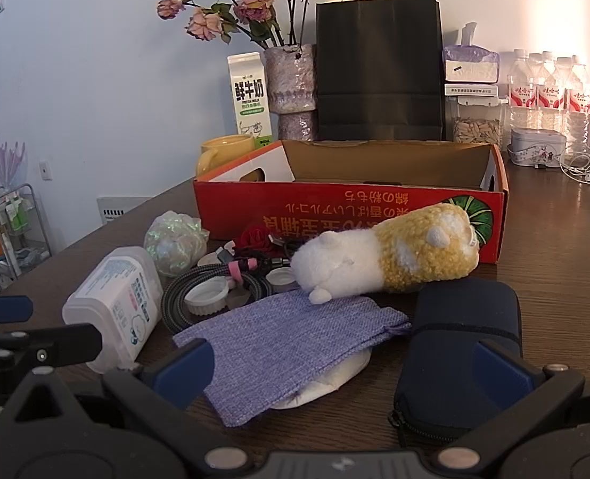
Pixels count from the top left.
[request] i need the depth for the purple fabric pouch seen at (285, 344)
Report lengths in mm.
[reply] 248 millimetres.
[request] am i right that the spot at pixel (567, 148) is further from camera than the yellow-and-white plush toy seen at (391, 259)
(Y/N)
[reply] Y.
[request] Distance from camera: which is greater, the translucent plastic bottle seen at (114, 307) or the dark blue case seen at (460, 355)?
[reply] The translucent plastic bottle.
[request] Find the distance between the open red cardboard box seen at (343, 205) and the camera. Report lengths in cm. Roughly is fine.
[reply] 37 centimetres.
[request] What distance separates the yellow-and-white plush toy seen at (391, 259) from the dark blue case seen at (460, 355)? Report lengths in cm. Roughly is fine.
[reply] 10 centimetres.
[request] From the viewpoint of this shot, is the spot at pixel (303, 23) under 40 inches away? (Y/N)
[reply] Y.
